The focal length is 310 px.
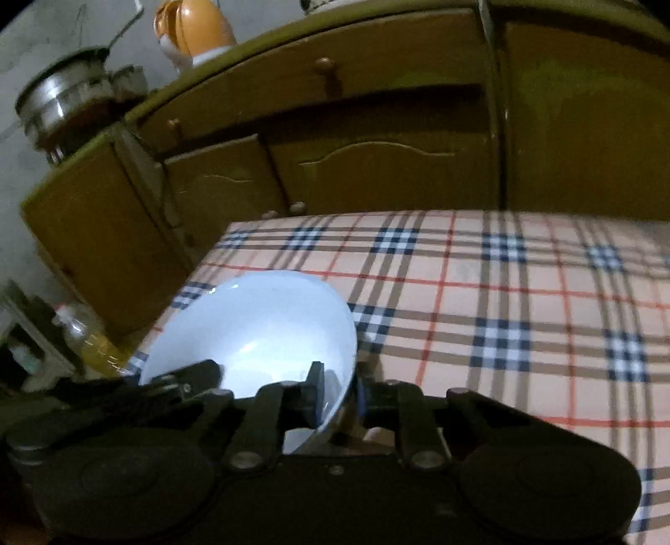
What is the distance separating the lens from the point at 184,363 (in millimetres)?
166

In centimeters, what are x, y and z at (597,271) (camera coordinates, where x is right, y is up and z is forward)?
(21.5, 1.9, 19.0)

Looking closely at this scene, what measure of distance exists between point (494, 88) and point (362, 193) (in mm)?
270

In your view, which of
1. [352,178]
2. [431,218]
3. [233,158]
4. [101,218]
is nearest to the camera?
[431,218]

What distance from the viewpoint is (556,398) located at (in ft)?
0.472

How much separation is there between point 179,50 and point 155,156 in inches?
10.44

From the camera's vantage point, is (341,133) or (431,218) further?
(341,133)

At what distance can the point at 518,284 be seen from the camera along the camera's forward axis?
0.688ft

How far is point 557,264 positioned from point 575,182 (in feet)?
0.700

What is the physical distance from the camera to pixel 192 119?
481mm

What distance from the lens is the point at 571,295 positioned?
0.610 ft

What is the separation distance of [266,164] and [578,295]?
1.647 ft

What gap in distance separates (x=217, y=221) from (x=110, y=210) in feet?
1.065

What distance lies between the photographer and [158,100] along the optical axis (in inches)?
18.83

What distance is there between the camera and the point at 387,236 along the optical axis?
291mm

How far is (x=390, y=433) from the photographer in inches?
6.51

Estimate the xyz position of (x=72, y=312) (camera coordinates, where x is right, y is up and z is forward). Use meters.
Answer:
(-0.827, -0.055, 0.718)

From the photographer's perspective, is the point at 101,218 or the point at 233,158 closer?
the point at 233,158

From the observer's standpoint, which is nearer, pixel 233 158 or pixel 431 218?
pixel 431 218

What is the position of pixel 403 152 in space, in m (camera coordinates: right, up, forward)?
(0.097, 0.203, 0.408)

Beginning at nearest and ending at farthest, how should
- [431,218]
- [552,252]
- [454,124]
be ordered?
[552,252], [431,218], [454,124]

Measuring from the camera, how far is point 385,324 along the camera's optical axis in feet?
0.729

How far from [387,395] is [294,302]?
9.2cm
